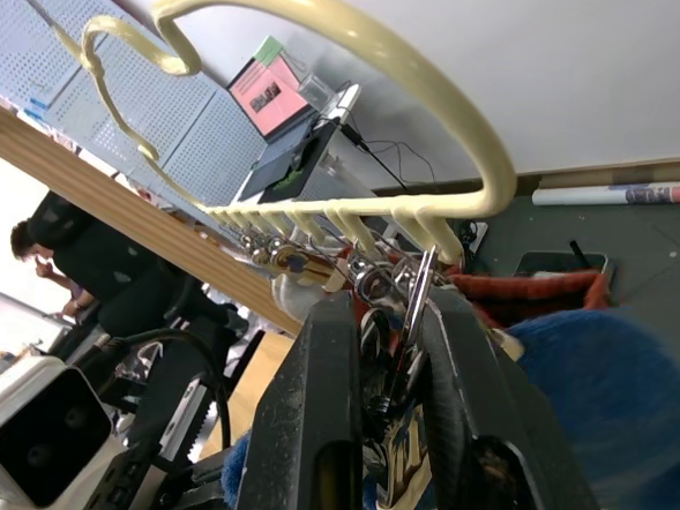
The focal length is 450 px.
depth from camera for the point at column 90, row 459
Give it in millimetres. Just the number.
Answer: 178
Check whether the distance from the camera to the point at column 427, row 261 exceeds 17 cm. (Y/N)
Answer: N.
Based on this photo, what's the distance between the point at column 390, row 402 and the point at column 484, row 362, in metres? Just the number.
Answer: 0.023
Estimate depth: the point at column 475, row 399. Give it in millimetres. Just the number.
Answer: 63
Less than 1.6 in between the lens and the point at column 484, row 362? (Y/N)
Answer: N.
